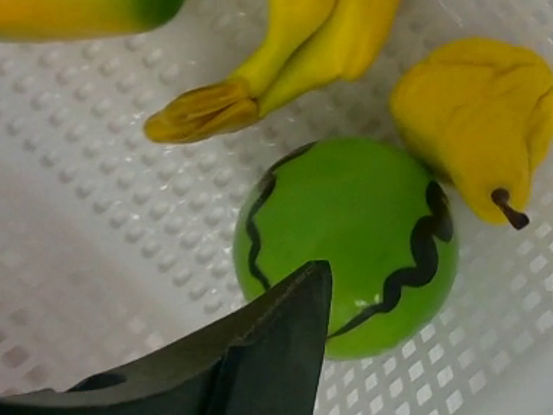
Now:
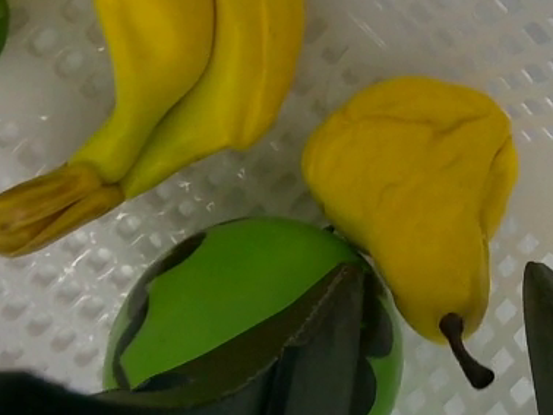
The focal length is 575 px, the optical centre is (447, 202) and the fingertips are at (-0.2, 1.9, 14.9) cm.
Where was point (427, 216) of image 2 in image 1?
[486, 127]
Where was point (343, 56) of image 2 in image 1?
[425, 27]
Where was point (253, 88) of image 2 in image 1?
[363, 31]
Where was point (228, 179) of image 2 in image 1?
[327, 119]
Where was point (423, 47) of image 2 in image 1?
[489, 17]
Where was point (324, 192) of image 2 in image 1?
[405, 118]
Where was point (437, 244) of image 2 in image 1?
[492, 145]
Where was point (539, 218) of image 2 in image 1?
out of view
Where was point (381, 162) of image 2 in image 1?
[452, 92]
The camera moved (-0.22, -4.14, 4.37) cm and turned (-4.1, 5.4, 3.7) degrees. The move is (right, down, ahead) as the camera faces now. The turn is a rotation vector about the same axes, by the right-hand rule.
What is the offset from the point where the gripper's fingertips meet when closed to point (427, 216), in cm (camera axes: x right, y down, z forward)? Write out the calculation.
Match in image 1: (486, 127)
Lens distortion: small
With the camera's turn undone = (486, 127) rotated by (4.1, -5.4, -3.7) degrees = (426, 84)
Parallax in y = 84 − 216 = -132 px
Pixels from centre = 84 − 202 = -118 px
Depth = (focal length × move down − pixels from centre × move ahead) ÷ parallax = (575 × (-4.14) − (-118) × 4.37) ÷ (-132) = (-2380.5 − (-515.66)) ÷ (-132) = -1864.84 ÷ (-132) = 14.1 cm
Right of the camera = (x − centre x) × depth ÷ focal length = (427 − 447) × 14.1 ÷ 575 = -0.5 cm
Down from the camera = (y − centre y) × depth ÷ focal length = (216 − 202) × 14.1 ÷ 575 = 0.3 cm
Offset = (right, down, depth) − fingertips = (-0.5, 0.3, 14.1) − (-0.2, 1.9, 14.9) = (-0.3, -1.6, -0.8) cm
Between the fingers? maybe
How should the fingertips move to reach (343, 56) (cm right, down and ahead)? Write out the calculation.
Match in image 1: (425, 27)
Lens distortion: small
With the camera's turn undone = (425, 27) rotated by (4.1, -5.4, -3.7) degrees = (356, -17)
Parallax in y = -17 − 56 = -73 px
Pixels from centre = -17 − 202 = -219 px
Depth = (focal length × move down − pixels from centre × move ahead) ÷ parallax = (575 × (-4.14) − (-219) × 4.37) ÷ (-73) = (-2380.5 − (-957.03)) ÷ (-73) = -1423.47 ÷ (-73) = 19.5 cm
Right of the camera = (x − centre x) × depth ÷ focal length = (343 − 447) × 19.5 ÷ 575 = -3.5 cm
Down from the camera = (y − centre y) × depth ÷ focal length = (56 − 202) × 19.5 ÷ 575 = -5.0 cm
Offset = (right, down, depth) − fingertips = (-3.5, -5.0, 19.5) − (-0.2, 1.9, 14.9) = (-3.3, -6.9, 4.6) cm
Between the fingers? no
